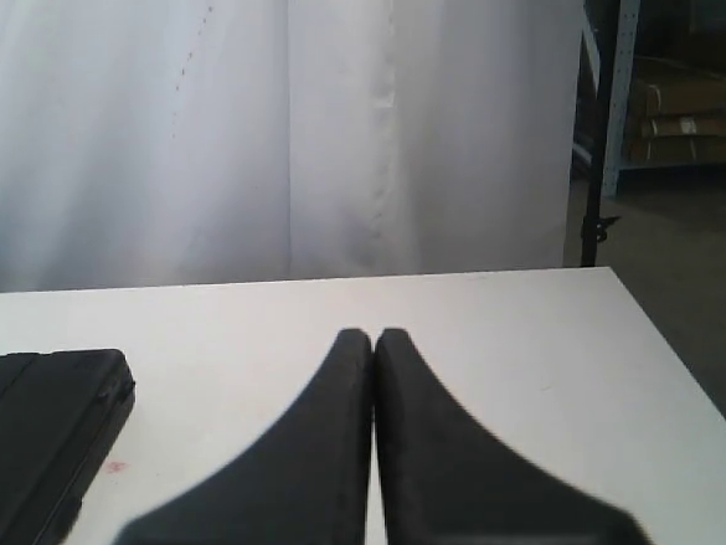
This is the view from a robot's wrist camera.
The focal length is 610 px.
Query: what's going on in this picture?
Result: a dark two-fingered gripper points out over a mostly bare white table with a flat black object at the left, pale curtain-like sheets behind it, and a shelf holding brown packages in the back right.
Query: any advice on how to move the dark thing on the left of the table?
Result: get a firm grip on its sides and lift it straight up, since it looks flat and boxy and may be heavy.
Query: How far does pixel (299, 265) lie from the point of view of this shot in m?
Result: ~0.90 metres
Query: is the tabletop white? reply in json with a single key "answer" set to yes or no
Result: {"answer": "yes"}
